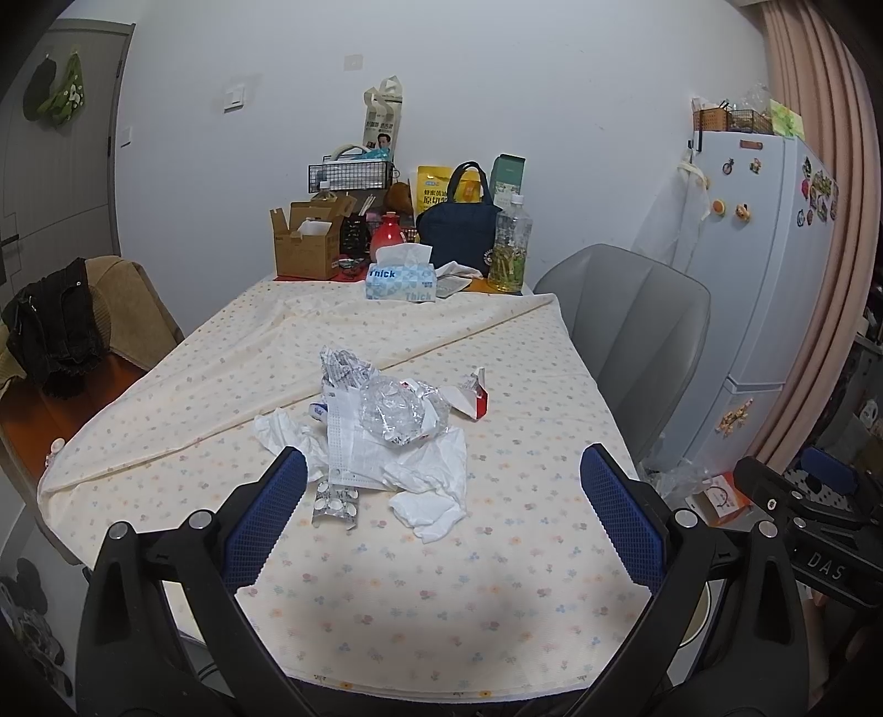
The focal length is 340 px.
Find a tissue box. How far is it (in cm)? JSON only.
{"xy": [412, 282], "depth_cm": 63.2}
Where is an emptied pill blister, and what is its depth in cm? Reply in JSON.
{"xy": [335, 501], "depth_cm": 24.3}
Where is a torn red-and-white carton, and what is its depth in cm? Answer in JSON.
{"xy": [467, 396], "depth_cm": 37.9}
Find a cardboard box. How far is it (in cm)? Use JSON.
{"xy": [304, 257], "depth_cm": 73.5}
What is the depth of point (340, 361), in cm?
36.5
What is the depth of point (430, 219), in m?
0.81
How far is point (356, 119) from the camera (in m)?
0.93
